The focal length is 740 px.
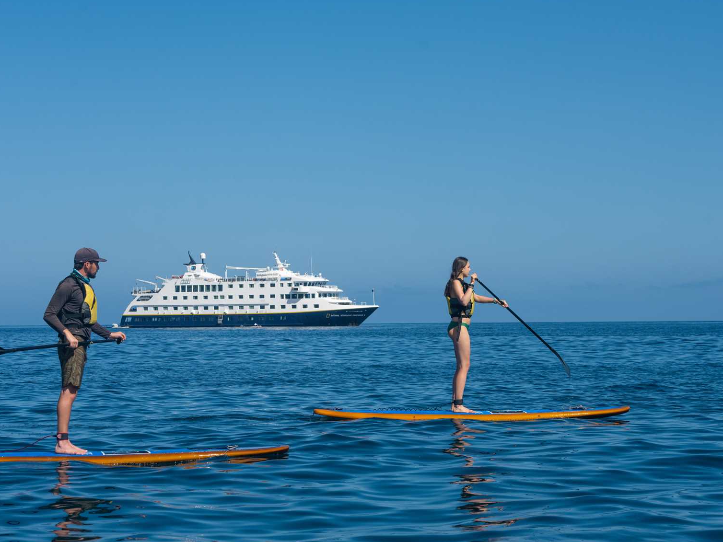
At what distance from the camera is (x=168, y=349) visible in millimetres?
38643

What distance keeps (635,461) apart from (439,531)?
11.4ft

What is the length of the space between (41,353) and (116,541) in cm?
3296

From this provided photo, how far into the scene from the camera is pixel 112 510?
574 centimetres

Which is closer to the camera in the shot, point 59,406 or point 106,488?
point 106,488

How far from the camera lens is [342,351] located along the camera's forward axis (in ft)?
114

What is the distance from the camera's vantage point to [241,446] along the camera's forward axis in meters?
8.69

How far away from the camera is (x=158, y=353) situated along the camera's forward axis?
3399cm

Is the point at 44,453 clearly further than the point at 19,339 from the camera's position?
No

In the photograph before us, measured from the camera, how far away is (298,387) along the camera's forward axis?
16.9m

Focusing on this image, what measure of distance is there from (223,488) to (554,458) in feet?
11.5

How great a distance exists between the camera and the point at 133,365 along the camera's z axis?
82.9 ft

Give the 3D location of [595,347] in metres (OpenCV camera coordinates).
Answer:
(12.07, 3.97, 38.67)

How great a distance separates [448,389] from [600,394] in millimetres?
3033

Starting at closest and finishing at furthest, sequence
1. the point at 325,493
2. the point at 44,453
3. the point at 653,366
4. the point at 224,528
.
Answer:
the point at 224,528, the point at 325,493, the point at 44,453, the point at 653,366

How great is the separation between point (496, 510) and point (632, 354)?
27024 millimetres

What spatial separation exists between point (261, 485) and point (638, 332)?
250 ft

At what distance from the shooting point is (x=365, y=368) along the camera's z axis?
906 inches

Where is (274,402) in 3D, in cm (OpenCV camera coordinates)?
(-157, 239, 1349)

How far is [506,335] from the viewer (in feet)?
228

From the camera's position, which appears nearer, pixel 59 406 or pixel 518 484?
pixel 518 484

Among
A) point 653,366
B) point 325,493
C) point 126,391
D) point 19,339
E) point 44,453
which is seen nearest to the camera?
point 325,493

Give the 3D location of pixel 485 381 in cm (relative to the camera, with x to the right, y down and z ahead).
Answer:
(298, 267, 1797)
